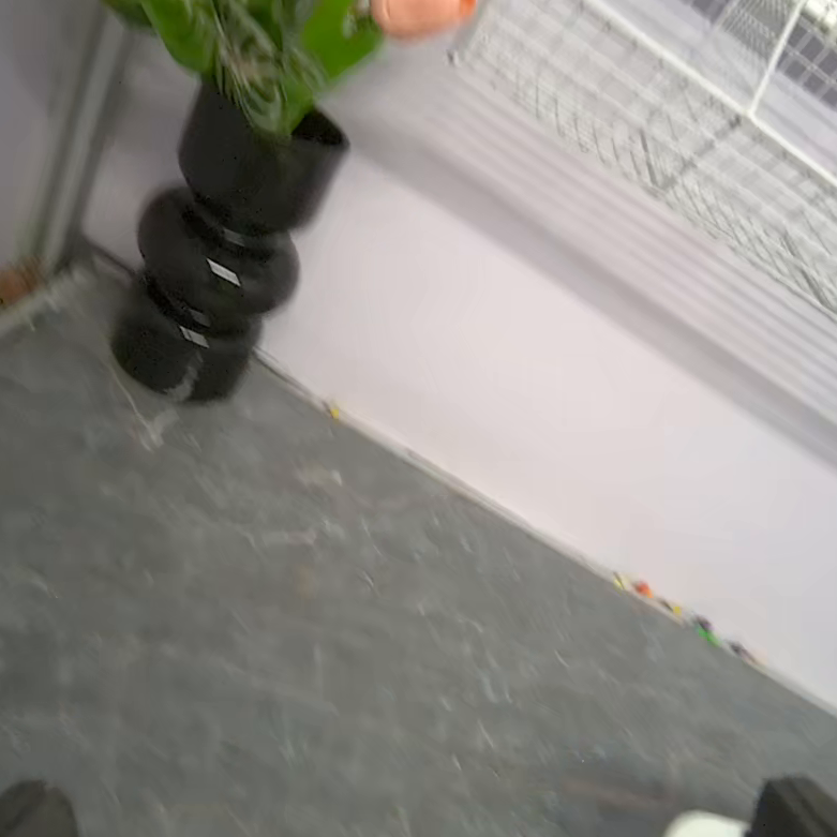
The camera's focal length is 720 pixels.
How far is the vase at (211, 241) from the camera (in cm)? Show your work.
Actual span ≈ 9.7 cm
Edge pixels: (142, 215), (297, 274)
Span in pixels = √((297 − 142)² + (274 − 215)²) = 166 px
Depth = focal length × actual span / span in pixels = 720 × 9.7 / 166 = 42.1 cm
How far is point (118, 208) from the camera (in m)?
0.540
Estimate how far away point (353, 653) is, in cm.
40.2
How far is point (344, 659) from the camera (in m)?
0.396
